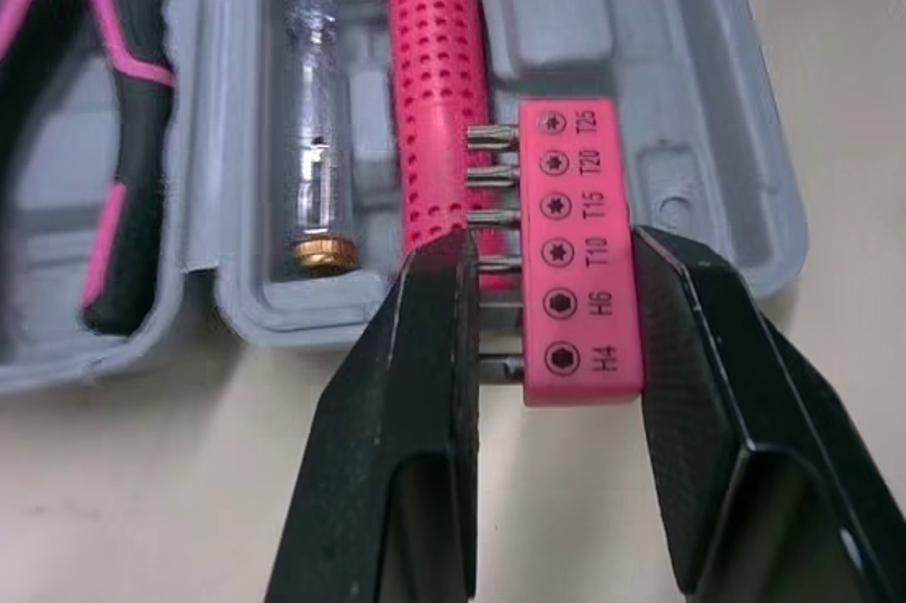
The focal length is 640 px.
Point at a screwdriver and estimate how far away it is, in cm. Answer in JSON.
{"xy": [311, 61], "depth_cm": 15.3}
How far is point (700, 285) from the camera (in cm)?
7.2
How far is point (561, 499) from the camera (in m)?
0.136
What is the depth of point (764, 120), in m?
0.142
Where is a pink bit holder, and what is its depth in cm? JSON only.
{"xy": [576, 245], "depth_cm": 9.4}
